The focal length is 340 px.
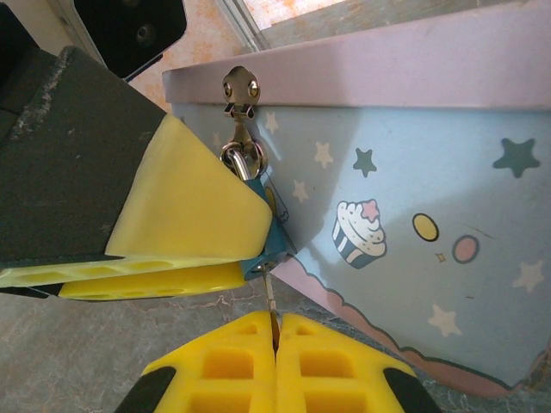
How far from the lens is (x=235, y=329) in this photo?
81 mm

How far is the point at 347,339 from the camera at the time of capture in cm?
7.6

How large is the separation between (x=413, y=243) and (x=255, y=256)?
0.041 m

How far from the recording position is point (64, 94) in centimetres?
7.9

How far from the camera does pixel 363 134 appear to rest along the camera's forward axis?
0.076m

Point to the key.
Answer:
(271, 297)

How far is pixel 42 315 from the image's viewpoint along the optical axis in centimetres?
38.0

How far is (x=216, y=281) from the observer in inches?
4.32

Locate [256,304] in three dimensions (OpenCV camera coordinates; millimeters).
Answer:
(-15, 66, 221)

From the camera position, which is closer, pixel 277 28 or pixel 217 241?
pixel 217 241

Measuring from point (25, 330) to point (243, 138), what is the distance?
1.372ft

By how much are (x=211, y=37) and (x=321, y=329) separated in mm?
768

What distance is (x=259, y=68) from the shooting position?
0.312ft

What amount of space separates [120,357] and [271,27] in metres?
0.650

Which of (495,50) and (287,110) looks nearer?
(495,50)

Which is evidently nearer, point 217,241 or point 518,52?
point 518,52

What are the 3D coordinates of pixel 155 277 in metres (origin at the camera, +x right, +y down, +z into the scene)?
(-0.040, 0.024, 0.108)

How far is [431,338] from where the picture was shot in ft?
0.256
